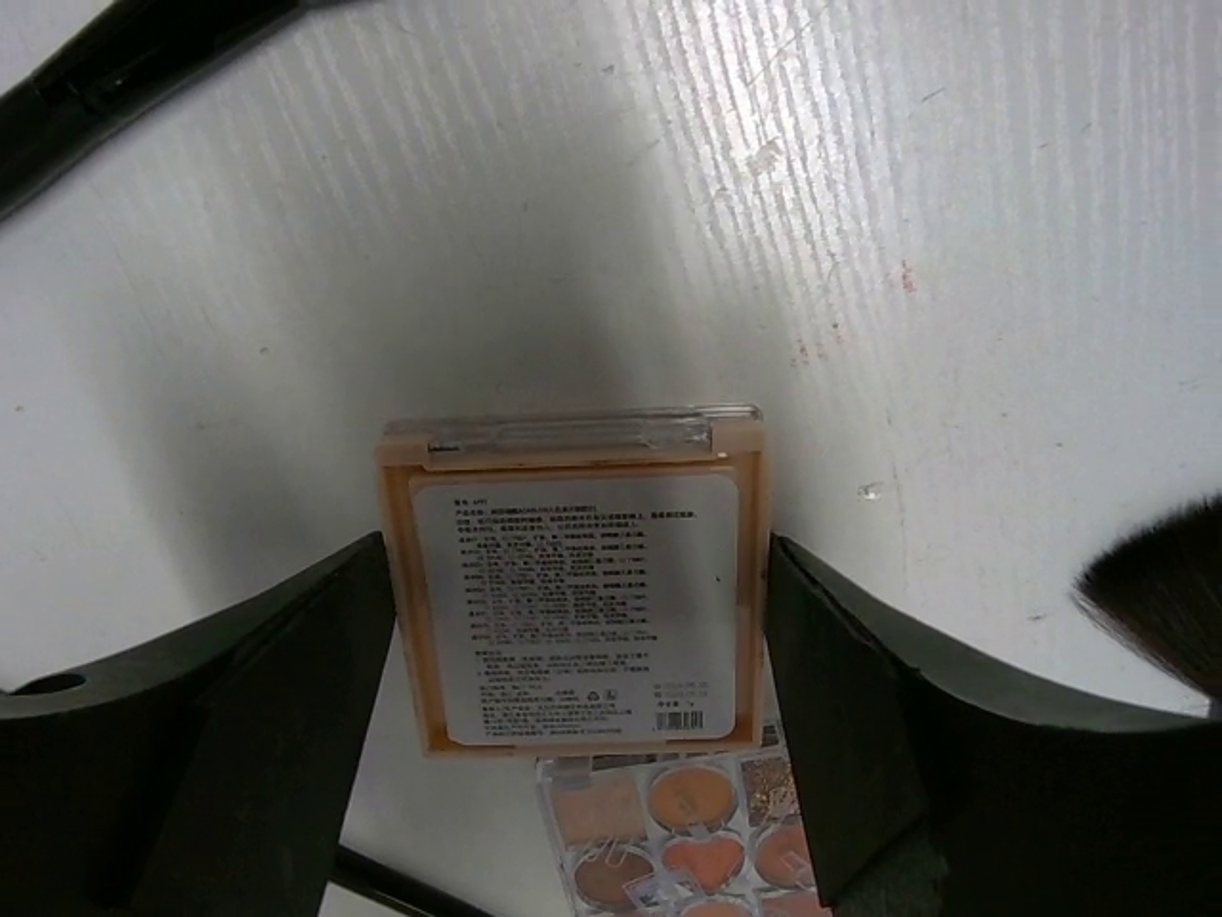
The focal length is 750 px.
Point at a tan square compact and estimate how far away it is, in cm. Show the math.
Location: (579, 554)
Edges: (398, 594), (763, 575)
Size in the image = √((763 − 398)² + (594 − 575)²) = 365 px
True size ≈ 6.7 cm
Distance from the camera = focal length × true size / size in the image = 750 × 6.7 / 365 = 13.8 cm
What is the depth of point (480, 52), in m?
0.118
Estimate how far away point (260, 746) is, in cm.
9.1
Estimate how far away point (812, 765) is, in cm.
11.3
